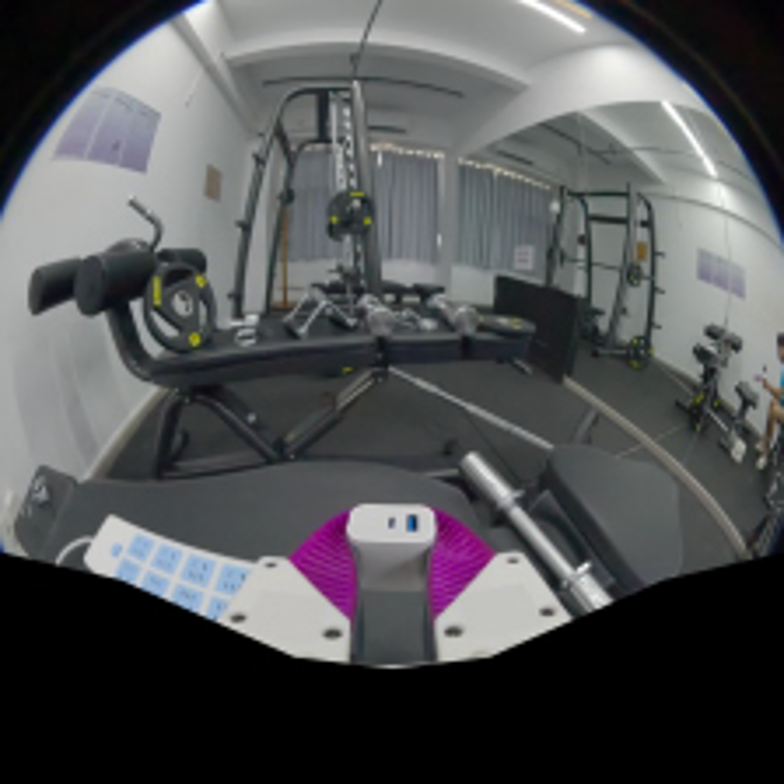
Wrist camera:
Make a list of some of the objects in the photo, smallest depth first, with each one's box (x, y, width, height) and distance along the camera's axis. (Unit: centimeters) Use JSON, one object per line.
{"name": "silver dumbbell bar", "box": [458, 455, 154, 157], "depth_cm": 25.5}
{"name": "black panel", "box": [494, 276, 90, 106], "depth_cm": 213.8}
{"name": "grey curtain", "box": [290, 150, 148, 112], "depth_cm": 375.6}
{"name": "grey curtain", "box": [458, 164, 95, 116], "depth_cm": 422.3}

